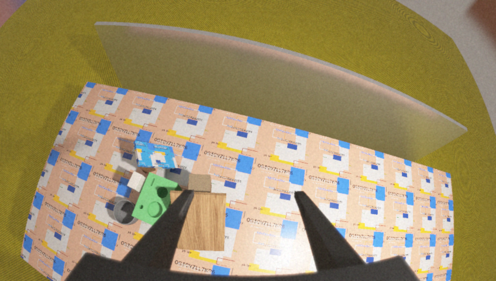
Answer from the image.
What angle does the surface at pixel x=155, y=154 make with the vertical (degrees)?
39

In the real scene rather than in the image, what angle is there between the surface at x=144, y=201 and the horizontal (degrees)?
0

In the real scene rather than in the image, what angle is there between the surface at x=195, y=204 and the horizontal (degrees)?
46

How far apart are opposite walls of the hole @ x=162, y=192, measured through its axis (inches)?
1.1

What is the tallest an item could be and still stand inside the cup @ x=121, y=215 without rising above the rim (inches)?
1.8

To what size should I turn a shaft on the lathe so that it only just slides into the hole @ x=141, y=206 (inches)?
0.5

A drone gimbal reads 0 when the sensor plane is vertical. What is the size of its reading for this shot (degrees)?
64

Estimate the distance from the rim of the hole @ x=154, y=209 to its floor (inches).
0.6

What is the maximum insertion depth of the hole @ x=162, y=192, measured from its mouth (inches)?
1.5

